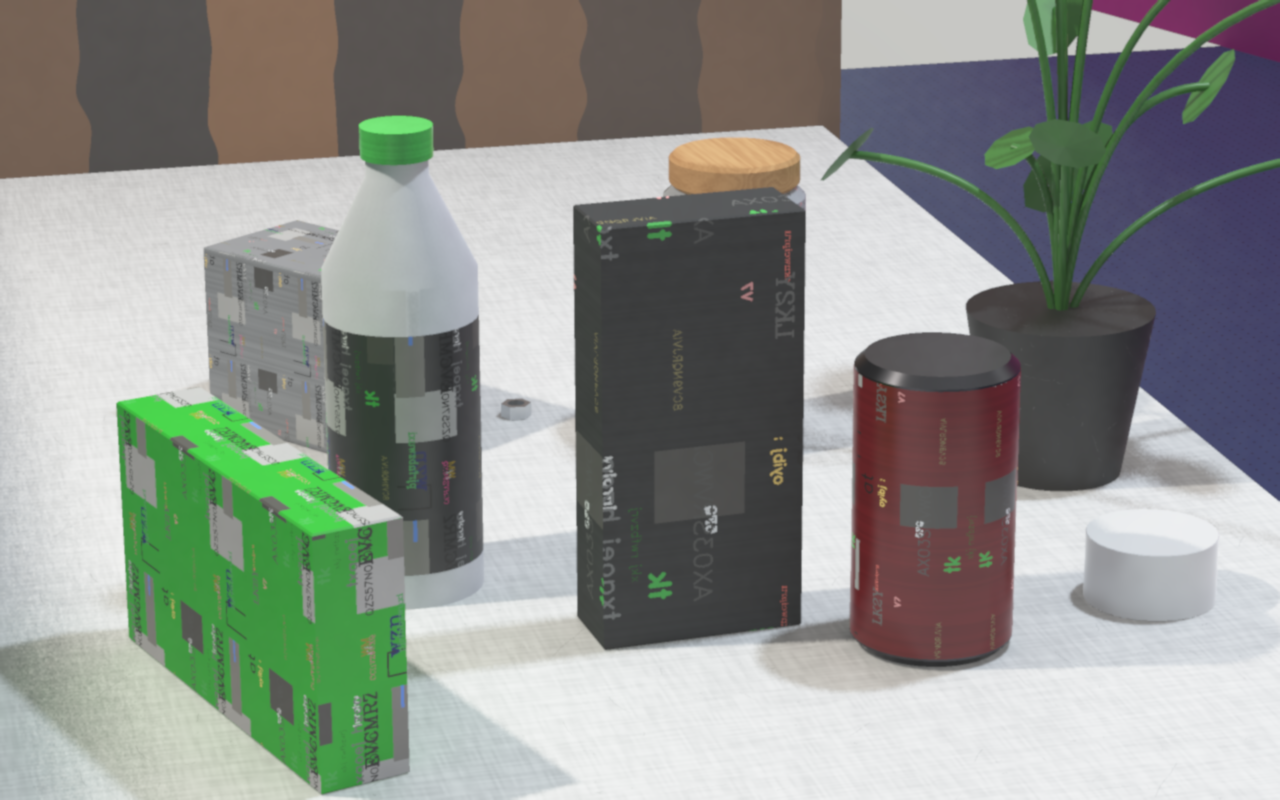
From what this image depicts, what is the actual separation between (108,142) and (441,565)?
0.749m

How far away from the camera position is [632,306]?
1.369 metres

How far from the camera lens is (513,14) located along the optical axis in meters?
2.162

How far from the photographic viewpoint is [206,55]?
212.3cm

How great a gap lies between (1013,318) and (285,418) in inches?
13.69

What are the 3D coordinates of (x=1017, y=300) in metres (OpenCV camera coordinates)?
(0.173, -0.046, 1.603)

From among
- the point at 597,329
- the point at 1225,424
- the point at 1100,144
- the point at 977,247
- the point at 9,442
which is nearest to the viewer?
the point at 597,329

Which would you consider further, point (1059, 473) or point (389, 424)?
point (1059, 473)

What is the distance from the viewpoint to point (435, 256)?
4.650ft

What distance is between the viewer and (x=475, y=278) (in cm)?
143.5

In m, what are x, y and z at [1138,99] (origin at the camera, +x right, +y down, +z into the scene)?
(0.219, -0.132, 1.536)

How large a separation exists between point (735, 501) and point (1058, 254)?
24.9 cm

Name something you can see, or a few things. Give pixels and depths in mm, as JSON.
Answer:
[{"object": "box", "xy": [266, 586], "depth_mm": 1293}, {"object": "can", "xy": [934, 498], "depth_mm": 1367}]

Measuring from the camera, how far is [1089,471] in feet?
5.200

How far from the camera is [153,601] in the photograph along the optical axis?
139.5 cm

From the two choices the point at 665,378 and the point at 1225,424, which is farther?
the point at 1225,424

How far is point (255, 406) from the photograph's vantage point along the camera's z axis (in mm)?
1664

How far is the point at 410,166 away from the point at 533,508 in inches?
8.45
